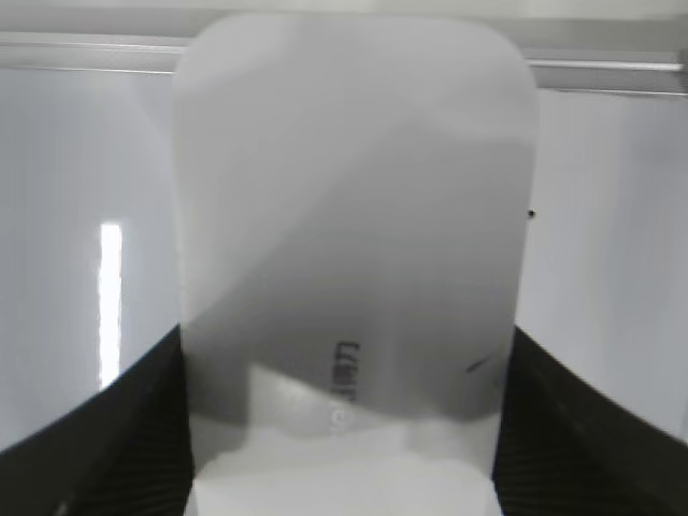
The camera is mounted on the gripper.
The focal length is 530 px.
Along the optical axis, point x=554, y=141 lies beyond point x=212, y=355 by 13.9 centimeters.
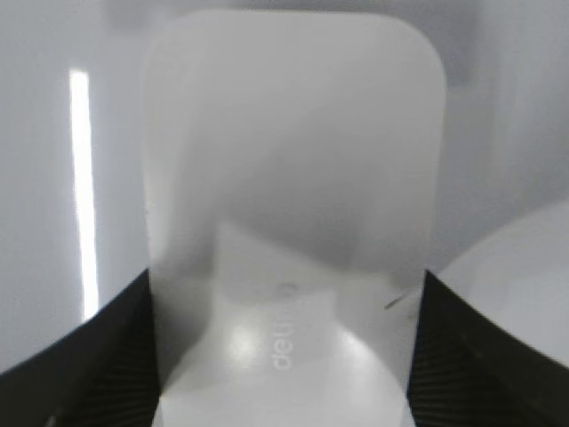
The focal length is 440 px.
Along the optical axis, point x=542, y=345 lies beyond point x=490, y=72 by 2.8 centimeters.
